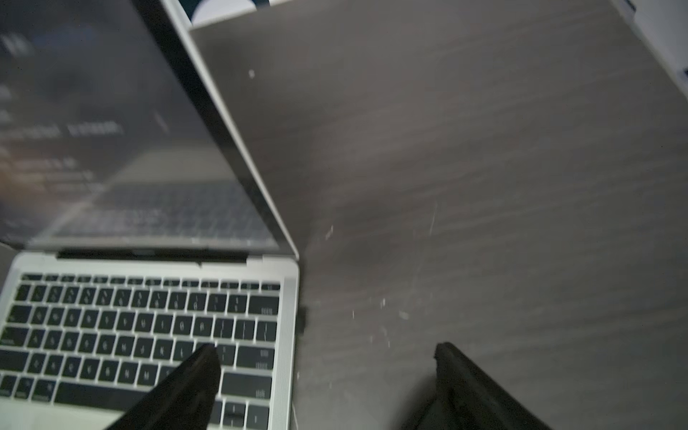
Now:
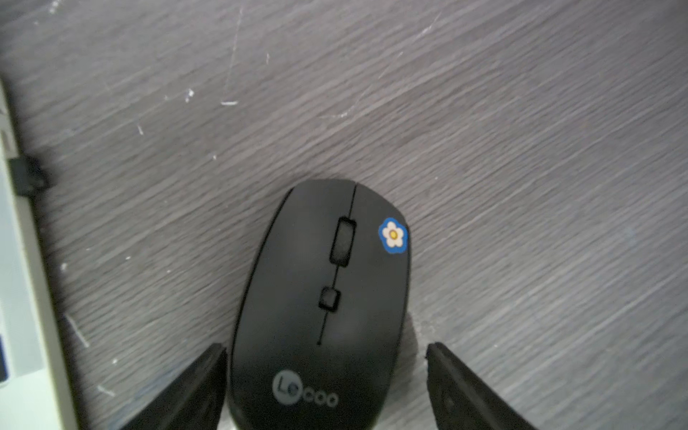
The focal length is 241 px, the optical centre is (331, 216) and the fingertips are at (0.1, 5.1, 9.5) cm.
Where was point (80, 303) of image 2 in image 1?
[300, 401]
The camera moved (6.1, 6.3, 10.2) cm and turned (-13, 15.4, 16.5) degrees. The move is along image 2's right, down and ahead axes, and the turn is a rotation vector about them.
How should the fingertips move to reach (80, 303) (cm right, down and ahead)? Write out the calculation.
Match in image 1: (300, 401)
Lens distortion: small
With the camera's turn undone = (300, 401) rotated by (13, -15.4, -16.5) degrees = (283, 341)
Disparity in x = 283 − 80 = 203 px
Pixels from centre = 283 − 331 = -48 px
Depth = (focal length × move right − pixels from centre × move ahead) ÷ disparity = (241 × 6.1 − (-48) × 10.2) ÷ 203 = (1470.1 − (-489.6)) ÷ 203 = 1959.7 ÷ 203 = 9.7 cm
Right of the camera ≈ -10.1 cm
Down from the camera ≈ 3.2 cm
Offset = (right, down, depth) − fingertips = (-10.1, 3.2, 9.7) − (0.1, 5.1, 9.5) = (-10.2, -1.9, 0.2) cm
Is that point where the fingertips would close? no
